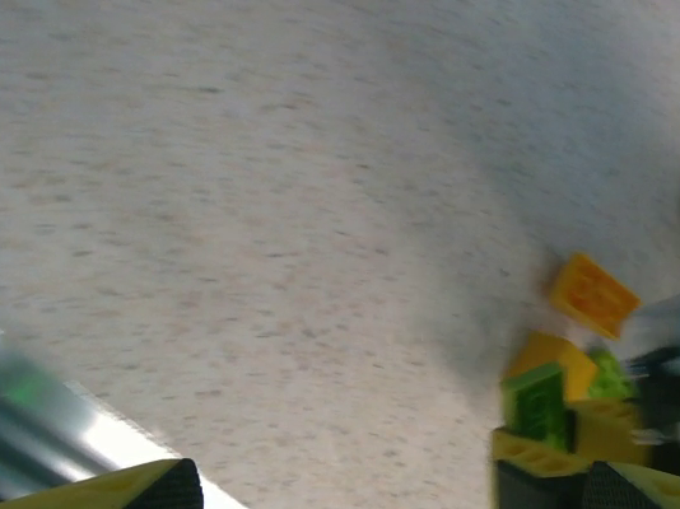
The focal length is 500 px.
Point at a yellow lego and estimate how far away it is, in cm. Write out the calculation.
Position in the image: (585, 293)
Edge pixels: (579, 321), (608, 274)
Size in pixels = √((608 - 579)² + (321 - 274)²) = 55 px
Real size ≈ 3.3 cm
Distance from the camera = focal length × real size / size in pixels = 500 × 3.3 / 55 = 30.0 cm
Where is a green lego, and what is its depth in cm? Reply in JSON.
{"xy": [534, 410], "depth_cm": 23.2}
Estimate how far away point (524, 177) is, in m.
0.290
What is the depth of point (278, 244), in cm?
23.8
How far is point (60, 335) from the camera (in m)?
0.207
